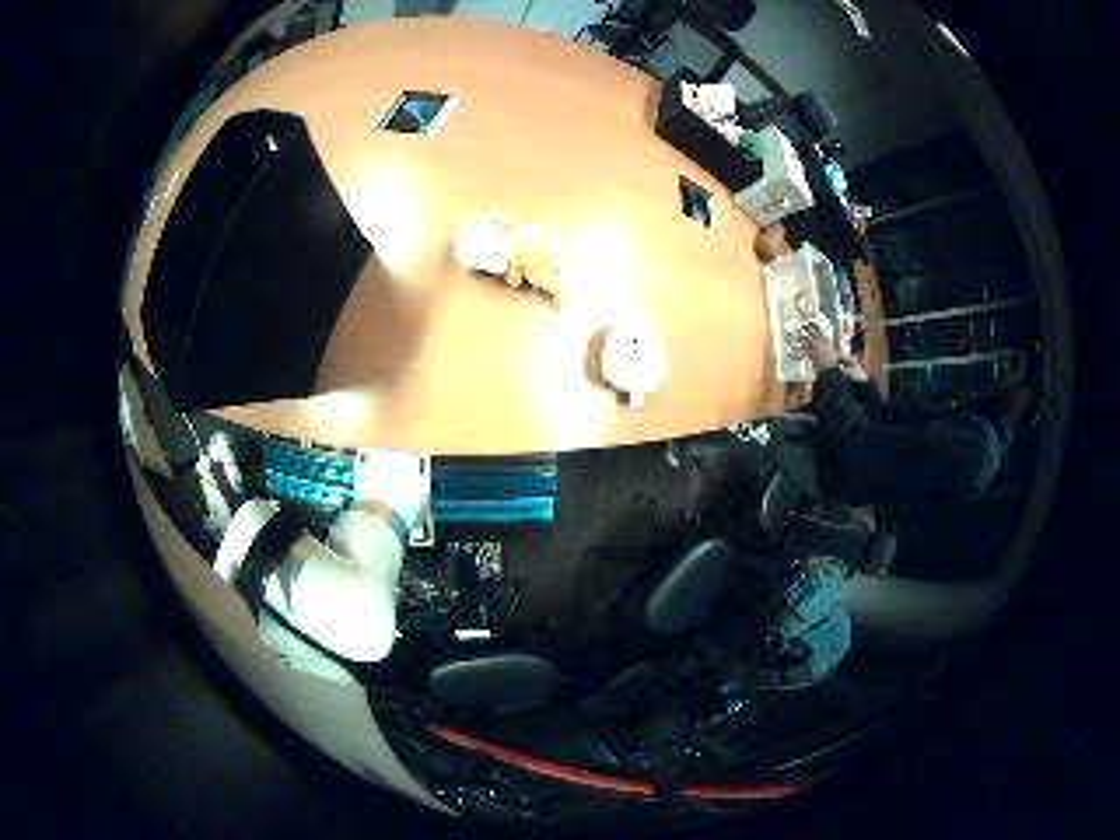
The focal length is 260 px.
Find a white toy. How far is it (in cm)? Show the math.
Location: (635, 362)
Edge pixels: (607, 330), (659, 382)
Apparent size = √((659 − 607)² + (382 − 330)²) = 74 px
True size ≈ 12.5 cm
Distance from the camera = focal length × true size / apparent size = 260 × 12.5 / 74 = 43.9 cm
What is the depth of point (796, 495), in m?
1.279
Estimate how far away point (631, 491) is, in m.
1.355
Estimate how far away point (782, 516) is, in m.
1.198
